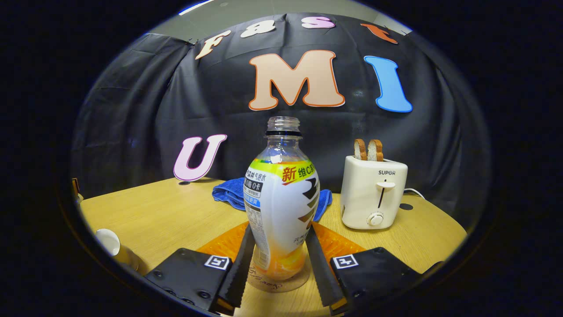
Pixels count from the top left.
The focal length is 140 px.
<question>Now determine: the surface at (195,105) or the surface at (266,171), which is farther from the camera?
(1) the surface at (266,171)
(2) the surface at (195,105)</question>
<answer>2</answer>
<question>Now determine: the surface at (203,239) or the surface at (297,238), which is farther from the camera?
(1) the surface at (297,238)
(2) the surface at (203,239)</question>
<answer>2</answer>
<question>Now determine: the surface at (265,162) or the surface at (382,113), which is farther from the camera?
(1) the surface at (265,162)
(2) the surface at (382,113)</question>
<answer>2</answer>
